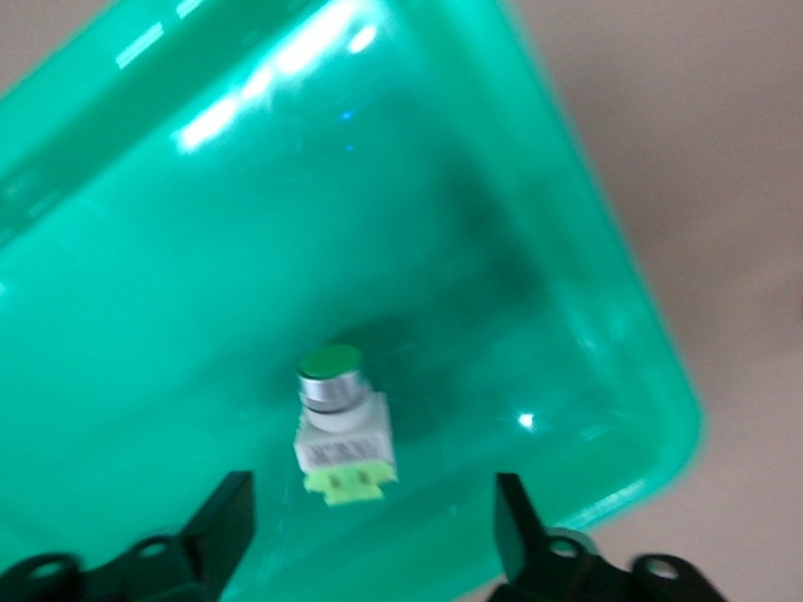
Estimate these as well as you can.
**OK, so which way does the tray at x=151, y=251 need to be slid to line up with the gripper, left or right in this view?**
right

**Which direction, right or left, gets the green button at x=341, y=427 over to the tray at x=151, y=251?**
left

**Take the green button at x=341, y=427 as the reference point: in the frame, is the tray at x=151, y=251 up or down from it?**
up

